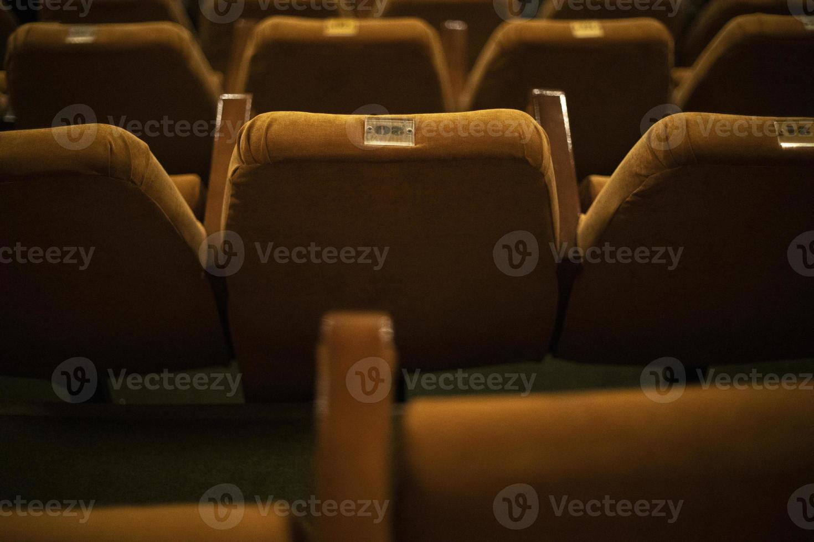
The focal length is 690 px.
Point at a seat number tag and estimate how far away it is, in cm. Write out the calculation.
Location: (389, 131)
Edges: (365, 129), (414, 134)
Size in the image = sqrt((414 - 365)^2 + (134 - 129)^2) = 49 px
Physical size ≈ 6.4 cm
Distance from the camera = focal length * physical size / size in the image = 690 * 6.4 / 49 = 90.1 cm
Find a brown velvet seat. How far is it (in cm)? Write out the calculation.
Location: (402, 219)
Edges: (246, 256), (556, 224)
Size in the image = sqrt((556 - 246)^2 + (256 - 224)^2) = 312 px
Physical size ≈ 45.5 cm
Distance from the camera = focal length * physical size / size in the image = 690 * 45.5 / 312 = 100.6 cm
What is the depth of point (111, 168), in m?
0.891
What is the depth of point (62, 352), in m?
1.171
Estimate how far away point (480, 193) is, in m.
0.952
